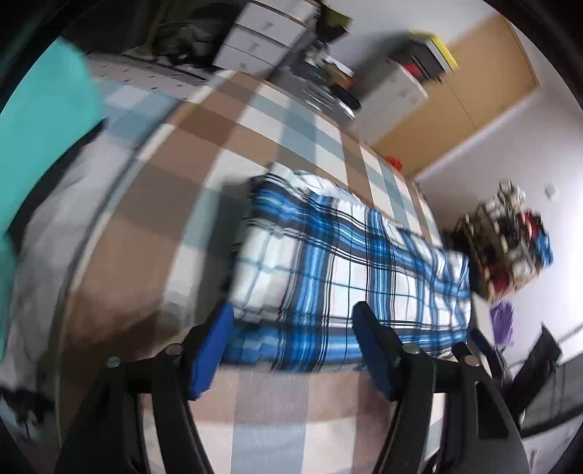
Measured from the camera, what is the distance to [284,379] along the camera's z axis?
156mm

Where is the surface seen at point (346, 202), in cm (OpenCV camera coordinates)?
(5.5, -4.3, 21.9)

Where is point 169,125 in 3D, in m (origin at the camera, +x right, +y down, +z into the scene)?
(-0.129, -0.128, 0.190)

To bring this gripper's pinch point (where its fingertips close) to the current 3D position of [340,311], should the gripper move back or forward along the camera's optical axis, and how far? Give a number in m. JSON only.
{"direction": "forward", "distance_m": 0.038}

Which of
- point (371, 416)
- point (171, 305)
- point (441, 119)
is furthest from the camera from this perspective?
point (441, 119)

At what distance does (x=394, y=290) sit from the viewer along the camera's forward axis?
216mm

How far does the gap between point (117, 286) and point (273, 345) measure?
0.356 ft

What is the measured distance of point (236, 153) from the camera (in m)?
0.229

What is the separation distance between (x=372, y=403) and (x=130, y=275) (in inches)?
10.12

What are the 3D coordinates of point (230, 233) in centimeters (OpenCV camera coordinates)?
(-5.0, -1.0, 18.3)

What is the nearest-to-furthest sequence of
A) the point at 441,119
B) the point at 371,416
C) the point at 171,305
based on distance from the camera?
the point at 171,305 → the point at 371,416 → the point at 441,119

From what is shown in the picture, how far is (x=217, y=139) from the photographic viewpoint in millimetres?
221

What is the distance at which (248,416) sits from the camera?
0.125m

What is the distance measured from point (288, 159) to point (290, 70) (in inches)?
33.66

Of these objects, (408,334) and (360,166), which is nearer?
(408,334)

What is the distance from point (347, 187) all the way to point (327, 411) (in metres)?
0.300

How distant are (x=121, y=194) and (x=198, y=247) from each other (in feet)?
0.257

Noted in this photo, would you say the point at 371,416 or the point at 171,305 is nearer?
the point at 171,305

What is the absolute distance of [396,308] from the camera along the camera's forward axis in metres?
0.211

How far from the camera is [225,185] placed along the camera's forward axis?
0.659ft

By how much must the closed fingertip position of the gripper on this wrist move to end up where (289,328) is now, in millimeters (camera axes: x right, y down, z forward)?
(-1, 20, 12)

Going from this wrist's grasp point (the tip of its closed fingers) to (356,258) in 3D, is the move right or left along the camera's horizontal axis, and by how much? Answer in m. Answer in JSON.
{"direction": "right", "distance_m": 0.059}

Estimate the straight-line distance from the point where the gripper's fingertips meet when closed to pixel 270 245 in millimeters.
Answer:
43

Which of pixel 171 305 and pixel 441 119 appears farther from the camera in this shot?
pixel 441 119

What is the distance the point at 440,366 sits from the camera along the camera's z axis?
0.209ft

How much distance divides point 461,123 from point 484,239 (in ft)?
3.684

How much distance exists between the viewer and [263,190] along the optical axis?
0.162 metres
